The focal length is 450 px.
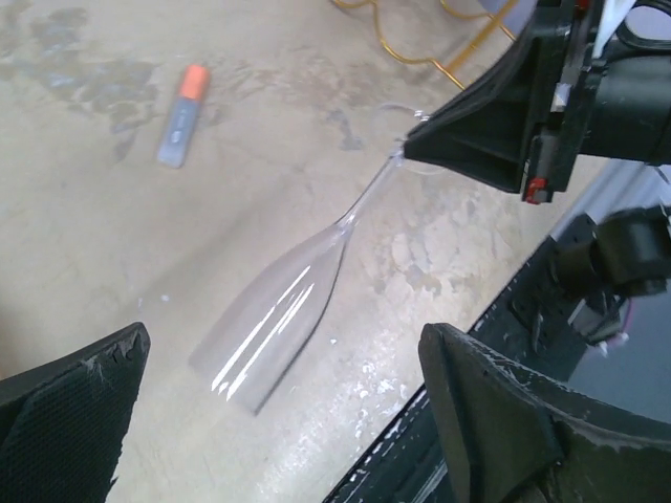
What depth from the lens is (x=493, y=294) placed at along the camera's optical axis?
0.537 m

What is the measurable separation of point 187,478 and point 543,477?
35.8cm

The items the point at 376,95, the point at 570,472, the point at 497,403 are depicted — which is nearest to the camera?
the point at 570,472

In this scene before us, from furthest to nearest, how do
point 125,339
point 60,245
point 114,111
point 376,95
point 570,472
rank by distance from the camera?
point 376,95 > point 114,111 > point 60,245 > point 125,339 > point 570,472

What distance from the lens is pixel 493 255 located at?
0.555 m

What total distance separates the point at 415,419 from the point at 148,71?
1.467 ft

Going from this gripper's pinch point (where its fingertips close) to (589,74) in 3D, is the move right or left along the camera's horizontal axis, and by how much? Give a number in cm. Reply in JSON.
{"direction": "right", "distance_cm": 12.5}

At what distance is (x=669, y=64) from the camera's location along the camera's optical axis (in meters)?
0.211

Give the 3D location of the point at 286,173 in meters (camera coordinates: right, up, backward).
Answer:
(-0.053, 0.083, -0.482)

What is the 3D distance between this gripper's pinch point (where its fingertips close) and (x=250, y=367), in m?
0.282

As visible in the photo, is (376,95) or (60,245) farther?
(376,95)

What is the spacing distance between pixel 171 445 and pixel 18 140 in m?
0.302

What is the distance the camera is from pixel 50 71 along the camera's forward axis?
419 mm

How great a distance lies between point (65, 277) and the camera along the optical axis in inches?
14.72

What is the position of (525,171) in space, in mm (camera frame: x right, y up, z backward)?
(109, 46, -263)

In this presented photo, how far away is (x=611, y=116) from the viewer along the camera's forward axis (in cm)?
22.0

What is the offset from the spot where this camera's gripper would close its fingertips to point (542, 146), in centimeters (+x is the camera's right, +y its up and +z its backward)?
(12.1, 8.1, -9.1)

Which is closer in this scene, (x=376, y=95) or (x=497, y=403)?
(x=497, y=403)

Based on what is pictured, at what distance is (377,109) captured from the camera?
55.5 cm

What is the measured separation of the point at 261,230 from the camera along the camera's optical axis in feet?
1.485

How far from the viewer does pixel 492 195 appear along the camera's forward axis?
1.911 feet

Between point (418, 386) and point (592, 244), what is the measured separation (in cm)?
25.8

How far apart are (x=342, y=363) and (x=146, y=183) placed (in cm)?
25.7

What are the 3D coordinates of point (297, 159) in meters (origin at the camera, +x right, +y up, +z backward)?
(-0.042, 0.100, -0.491)

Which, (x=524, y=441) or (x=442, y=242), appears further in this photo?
(x=442, y=242)

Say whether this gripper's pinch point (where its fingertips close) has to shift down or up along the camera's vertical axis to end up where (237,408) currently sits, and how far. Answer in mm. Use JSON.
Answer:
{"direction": "down", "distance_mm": 113}

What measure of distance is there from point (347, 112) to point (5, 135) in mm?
348
